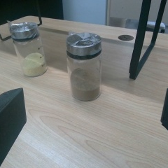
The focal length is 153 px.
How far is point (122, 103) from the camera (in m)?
0.32
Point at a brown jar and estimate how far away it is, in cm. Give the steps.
Position in the image: (84, 66)
Endpoints: (84, 33), (84, 101)
Span in pixels = 101 - 33 = 68 px
Physical span ~ 13.7 cm
Distance from the camera = focal length * physical span / span in pixels = 153 * 13.7 / 68 = 30.8 cm
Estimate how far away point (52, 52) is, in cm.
53.6
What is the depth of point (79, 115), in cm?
30.0
